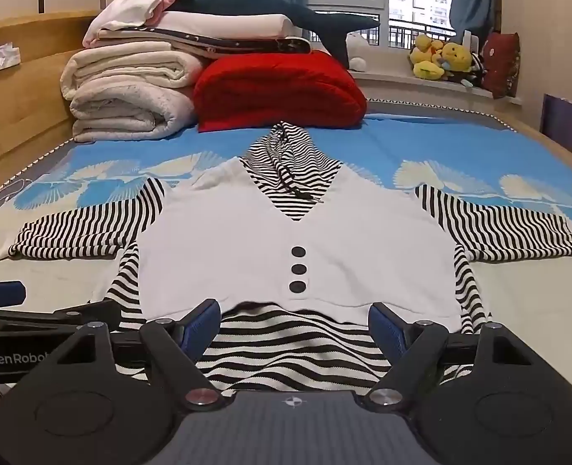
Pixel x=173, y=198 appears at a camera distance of 579 mm.
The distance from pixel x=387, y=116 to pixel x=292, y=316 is 1015 mm.
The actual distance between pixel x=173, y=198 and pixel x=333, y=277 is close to 353 mm.
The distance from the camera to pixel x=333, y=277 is 404 mm.
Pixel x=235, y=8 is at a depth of 952 mm.
